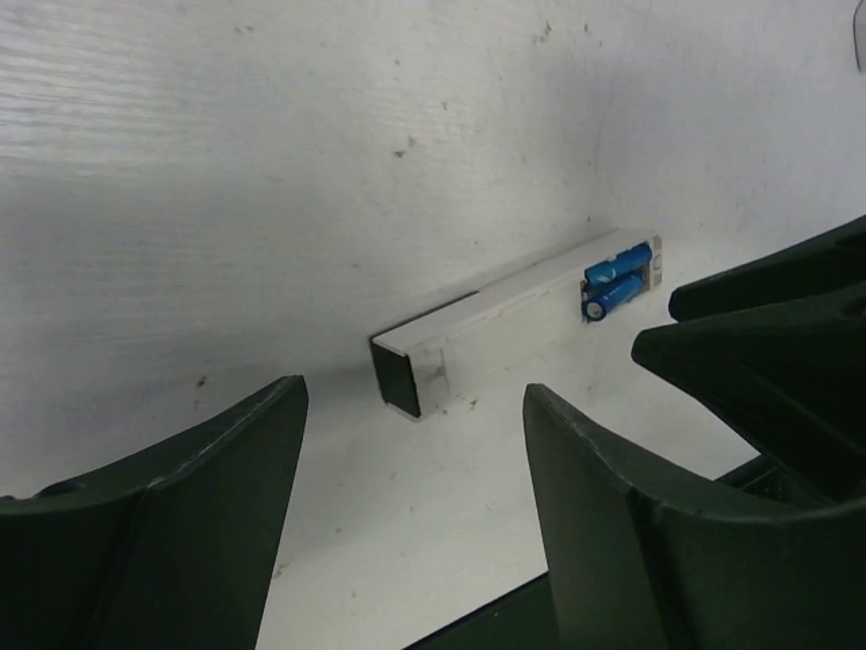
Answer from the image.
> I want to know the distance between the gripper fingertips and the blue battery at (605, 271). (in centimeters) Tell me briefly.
Something like 12 cm.
